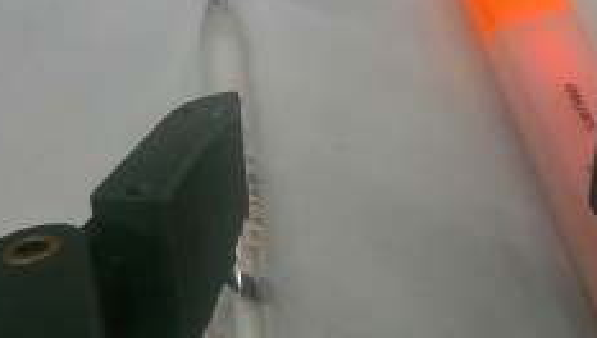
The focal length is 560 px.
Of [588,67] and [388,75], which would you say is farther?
[388,75]

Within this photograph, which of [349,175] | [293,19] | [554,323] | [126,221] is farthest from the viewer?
[293,19]

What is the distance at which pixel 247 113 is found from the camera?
0.15 meters

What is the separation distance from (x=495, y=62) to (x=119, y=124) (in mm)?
102

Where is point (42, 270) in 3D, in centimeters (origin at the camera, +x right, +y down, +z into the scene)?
(-2.8, 1.1, 6.8)

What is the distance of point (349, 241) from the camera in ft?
0.43

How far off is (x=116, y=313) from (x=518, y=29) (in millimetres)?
107

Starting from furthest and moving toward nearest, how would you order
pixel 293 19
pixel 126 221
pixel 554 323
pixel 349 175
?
pixel 293 19 > pixel 349 175 > pixel 554 323 > pixel 126 221

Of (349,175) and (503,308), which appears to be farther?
(349,175)

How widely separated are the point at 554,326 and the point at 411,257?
3.4 cm

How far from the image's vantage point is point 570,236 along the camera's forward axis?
0.11 m

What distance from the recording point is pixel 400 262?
12.7cm

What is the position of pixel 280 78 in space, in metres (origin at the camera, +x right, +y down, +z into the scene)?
(-0.004, -0.025, 0.156)

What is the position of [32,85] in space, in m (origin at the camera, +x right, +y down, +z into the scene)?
(-0.075, -0.024, 0.171)

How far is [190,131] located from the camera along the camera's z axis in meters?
0.09

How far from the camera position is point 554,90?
0.12 meters

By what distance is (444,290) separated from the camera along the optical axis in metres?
0.12

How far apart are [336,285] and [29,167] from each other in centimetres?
8.9

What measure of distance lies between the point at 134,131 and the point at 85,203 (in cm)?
2.2

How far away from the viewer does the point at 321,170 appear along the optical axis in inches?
5.55

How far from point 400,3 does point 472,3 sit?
2.6cm

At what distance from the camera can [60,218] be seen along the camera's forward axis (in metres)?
0.15

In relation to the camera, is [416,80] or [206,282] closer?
[206,282]
